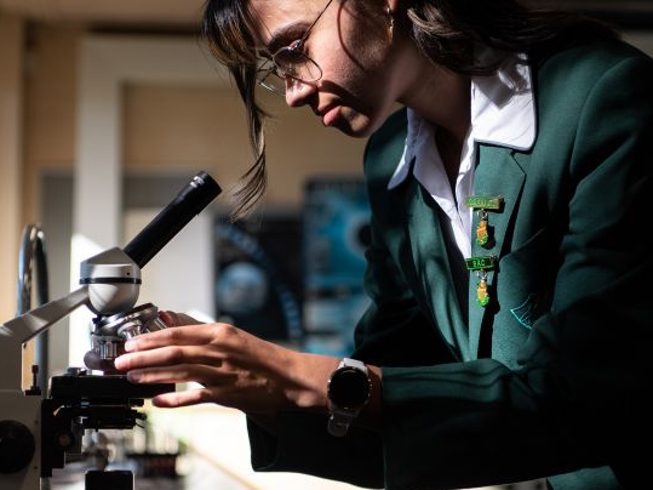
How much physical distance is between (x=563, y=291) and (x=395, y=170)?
455 mm

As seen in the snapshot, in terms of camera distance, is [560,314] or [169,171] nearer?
[560,314]

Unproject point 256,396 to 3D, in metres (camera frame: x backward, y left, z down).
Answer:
(-1.03, 0.06, 0.13)

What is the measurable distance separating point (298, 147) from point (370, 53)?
17.7 feet

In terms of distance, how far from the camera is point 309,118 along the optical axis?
6.73 m

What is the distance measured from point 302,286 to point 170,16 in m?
1.70

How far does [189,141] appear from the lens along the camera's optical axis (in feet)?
21.9

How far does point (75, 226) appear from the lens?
6.39m

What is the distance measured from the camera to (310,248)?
6505 mm

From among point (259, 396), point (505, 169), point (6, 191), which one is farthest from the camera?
point (6, 191)

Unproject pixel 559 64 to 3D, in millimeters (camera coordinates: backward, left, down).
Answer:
(-1244, -245, -190)

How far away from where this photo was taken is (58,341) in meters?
6.37

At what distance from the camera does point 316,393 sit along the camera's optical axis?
103cm

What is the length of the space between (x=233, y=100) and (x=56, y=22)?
1096 mm

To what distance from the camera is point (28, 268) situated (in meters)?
1.53

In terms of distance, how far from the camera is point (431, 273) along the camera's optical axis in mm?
1417

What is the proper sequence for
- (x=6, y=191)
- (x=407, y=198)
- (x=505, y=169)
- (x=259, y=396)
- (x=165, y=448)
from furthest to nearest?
(x=6, y=191), (x=165, y=448), (x=407, y=198), (x=505, y=169), (x=259, y=396)

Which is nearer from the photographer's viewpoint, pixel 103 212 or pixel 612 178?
pixel 612 178

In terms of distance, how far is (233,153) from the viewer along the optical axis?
6.70 meters

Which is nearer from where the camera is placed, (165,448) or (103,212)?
(165,448)

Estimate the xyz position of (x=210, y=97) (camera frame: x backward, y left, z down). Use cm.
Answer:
(-674, 67, -85)

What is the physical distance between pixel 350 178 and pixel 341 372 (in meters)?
5.64

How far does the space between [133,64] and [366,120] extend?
5415 mm
